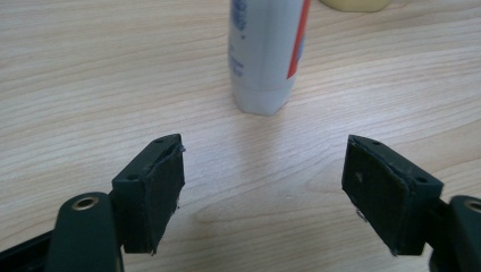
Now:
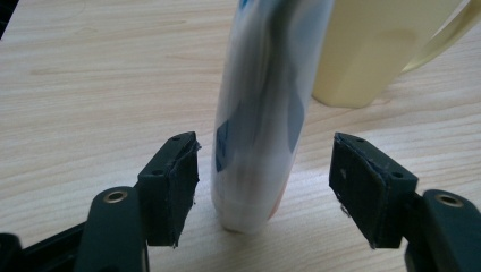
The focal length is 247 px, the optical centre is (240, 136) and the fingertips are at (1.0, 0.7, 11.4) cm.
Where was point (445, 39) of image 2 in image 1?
out of view
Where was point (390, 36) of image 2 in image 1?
out of view
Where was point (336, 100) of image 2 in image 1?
[348, 5]
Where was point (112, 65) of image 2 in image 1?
out of view
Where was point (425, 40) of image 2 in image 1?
out of view
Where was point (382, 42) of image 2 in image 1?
out of view
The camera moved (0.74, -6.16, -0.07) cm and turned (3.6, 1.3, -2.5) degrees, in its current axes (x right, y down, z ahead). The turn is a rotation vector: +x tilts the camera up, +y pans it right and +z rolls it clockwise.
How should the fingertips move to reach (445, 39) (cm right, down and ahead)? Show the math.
Same point in image 1: out of view, so can't triangulate
Depth by eye ≈ 18.5 cm
Right of the camera ≈ 15.5 cm
Down from the camera ≈ -7.4 cm
From the fingertips = (right, down, depth) - fingertips = (15.5, -7.4, 18.5) - (1.0, 0.7, 11.4) = (14.5, -8.1, 7.1) cm
Would closing now pinch that exact spot? no
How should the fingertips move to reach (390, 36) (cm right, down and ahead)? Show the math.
Same point in image 1: out of view, so can't triangulate
Depth by eye ≈ 14.7 cm
Right of the camera = (x - centre x) * depth / focal length = (390 - 240) * 14.7 / 247 = 8.9 cm
Down from the camera = (y - centre y) * depth / focal length = (36 - 136) * 14.7 / 247 = -6.0 cm
From the fingertips = (right, down, depth) - fingertips = (8.9, -6.0, 14.7) - (1.0, 0.7, 11.4) = (7.9, -6.7, 3.3) cm
Would closing now pinch that exact spot? no
